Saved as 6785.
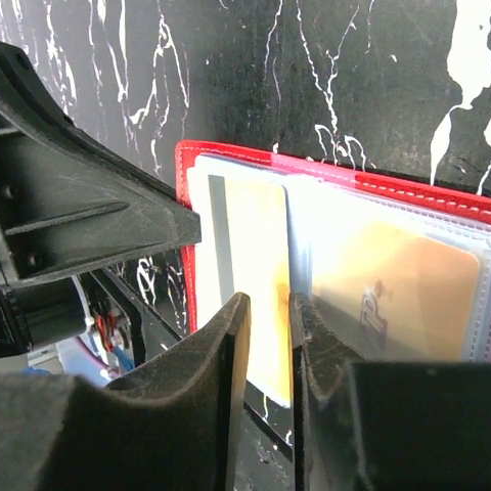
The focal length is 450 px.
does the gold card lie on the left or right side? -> right
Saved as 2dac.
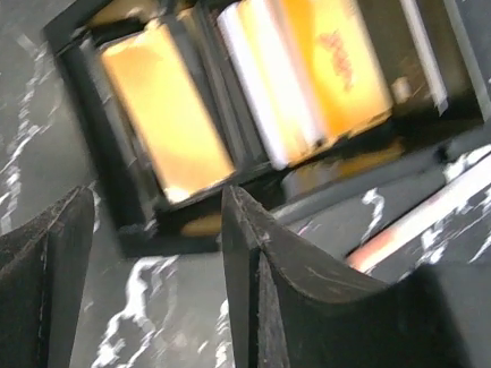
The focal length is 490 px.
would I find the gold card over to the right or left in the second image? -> left
